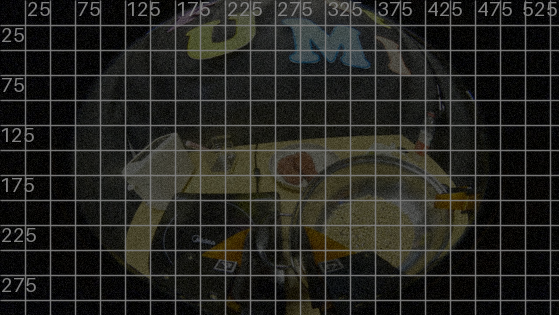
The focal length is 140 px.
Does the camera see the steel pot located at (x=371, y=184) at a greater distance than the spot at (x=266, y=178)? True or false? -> False.
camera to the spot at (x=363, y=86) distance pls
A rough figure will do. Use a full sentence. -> The camera sees the spot at (x=363, y=86) at a depth of 48 centimeters.
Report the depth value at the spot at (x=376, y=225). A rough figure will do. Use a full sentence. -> The z-distance from the camera to the spot at (x=376, y=225) is 17 centimeters.
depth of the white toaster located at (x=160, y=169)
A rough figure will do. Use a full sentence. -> The camera sees the white toaster located at (x=160, y=169) at a depth of 28 centimeters.
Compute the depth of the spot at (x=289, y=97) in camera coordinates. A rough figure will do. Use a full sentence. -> The z-distance from the camera to the spot at (x=289, y=97) is 52 centimeters.
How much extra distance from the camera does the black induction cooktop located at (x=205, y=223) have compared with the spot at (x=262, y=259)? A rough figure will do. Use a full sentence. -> The depth of the black induction cooktop located at (x=205, y=223) minus the depth of the spot at (x=262, y=259) comes out to 13 centimeters.
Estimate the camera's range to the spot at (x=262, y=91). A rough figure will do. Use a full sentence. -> The spot at (x=262, y=91) has a depth from the camera of 50 centimeters.
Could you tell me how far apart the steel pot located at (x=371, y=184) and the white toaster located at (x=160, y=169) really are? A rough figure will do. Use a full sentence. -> The real-world distance between the steel pot located at (x=371, y=184) and the white toaster located at (x=160, y=169) is approximately 51 centimeters.
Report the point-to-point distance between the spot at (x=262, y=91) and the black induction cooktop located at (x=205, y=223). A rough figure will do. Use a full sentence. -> Measured in 3D, the distance from the spot at (x=262, y=91) to the black induction cooktop located at (x=205, y=223) is 54 centimeters.
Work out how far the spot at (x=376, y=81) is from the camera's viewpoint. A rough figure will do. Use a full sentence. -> The estimated depth of the spot at (x=376, y=81) from the camera is 45 centimeters.
